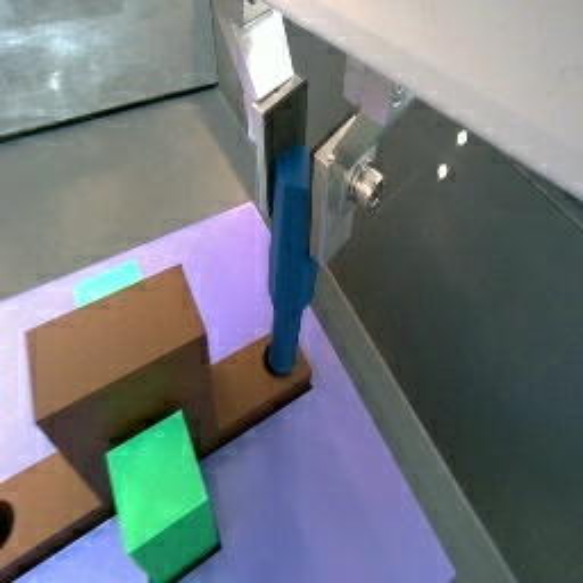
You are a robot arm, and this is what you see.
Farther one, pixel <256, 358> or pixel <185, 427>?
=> pixel <256, 358>
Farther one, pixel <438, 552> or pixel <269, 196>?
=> pixel <438, 552>
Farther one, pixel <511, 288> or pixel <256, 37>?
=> pixel <511, 288>
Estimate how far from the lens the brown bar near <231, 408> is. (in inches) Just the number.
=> 7.7
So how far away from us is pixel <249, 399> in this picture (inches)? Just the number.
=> 7.8
